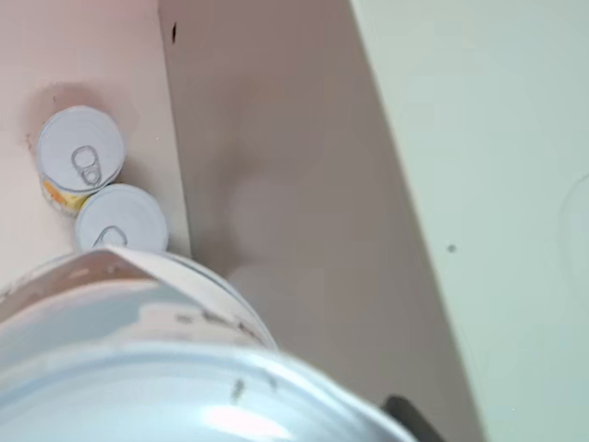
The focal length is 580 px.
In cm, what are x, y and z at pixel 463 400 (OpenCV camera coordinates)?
(4.1, 4.3, 18.4)

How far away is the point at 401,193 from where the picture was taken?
196 millimetres

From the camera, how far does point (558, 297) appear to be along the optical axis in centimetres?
19.8

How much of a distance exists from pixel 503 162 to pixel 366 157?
0.040m

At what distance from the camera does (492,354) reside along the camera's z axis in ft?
0.609

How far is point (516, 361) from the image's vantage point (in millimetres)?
187

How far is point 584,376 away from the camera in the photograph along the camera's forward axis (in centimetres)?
19.3

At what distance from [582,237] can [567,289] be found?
0.017m

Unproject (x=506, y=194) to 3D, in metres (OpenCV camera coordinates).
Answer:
(0.061, -0.010, 0.203)

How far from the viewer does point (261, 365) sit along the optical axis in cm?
6.7

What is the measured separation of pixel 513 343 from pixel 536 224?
3.6 cm

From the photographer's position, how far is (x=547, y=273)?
0.199 metres

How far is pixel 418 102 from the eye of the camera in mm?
203

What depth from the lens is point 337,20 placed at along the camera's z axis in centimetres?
21.8

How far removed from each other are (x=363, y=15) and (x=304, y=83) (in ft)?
0.164

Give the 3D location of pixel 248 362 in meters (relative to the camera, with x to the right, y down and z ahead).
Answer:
(-0.006, 0.014, 0.066)

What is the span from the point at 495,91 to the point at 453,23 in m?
0.026
